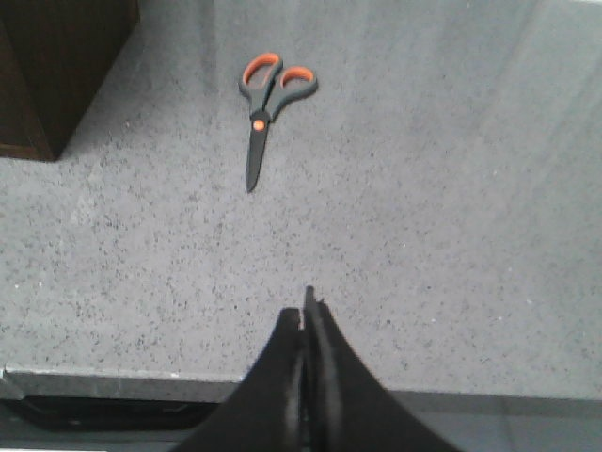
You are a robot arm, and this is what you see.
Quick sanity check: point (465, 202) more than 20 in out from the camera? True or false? false
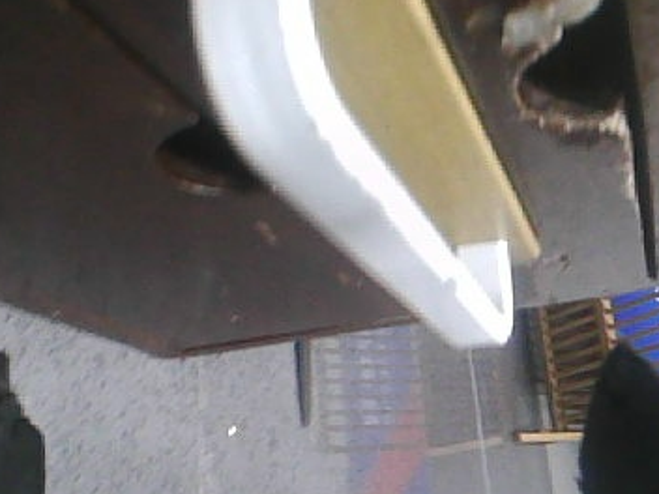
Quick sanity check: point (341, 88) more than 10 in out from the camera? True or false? false
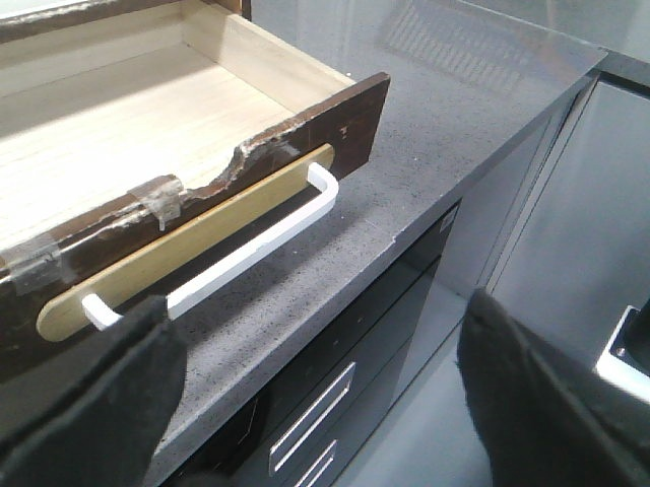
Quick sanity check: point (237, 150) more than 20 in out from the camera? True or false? false
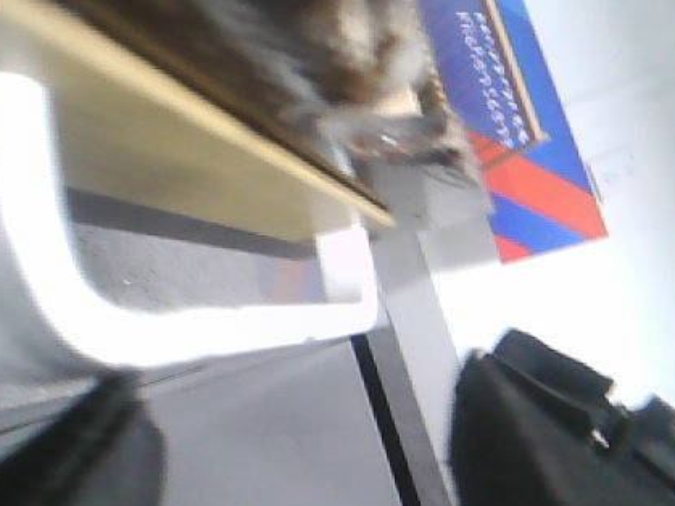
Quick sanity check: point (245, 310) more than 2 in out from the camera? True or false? true
